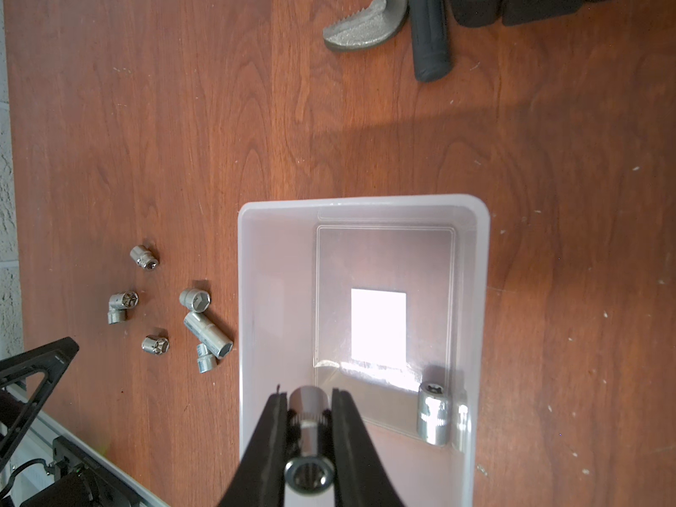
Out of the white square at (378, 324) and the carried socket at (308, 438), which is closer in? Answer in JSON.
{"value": "carried socket"}

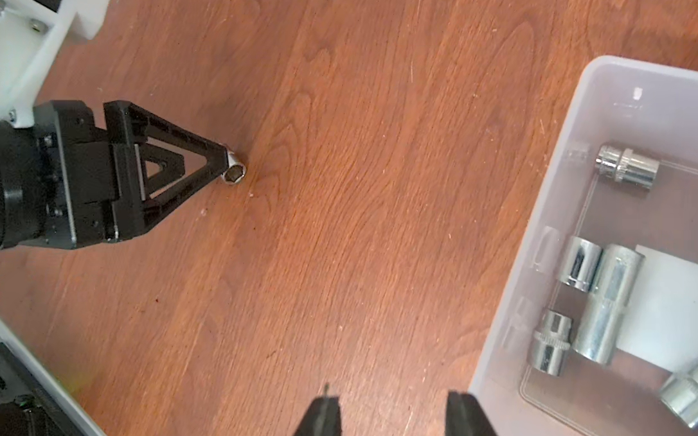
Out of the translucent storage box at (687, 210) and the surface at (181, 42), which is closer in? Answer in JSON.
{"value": "translucent storage box at (687, 210)"}

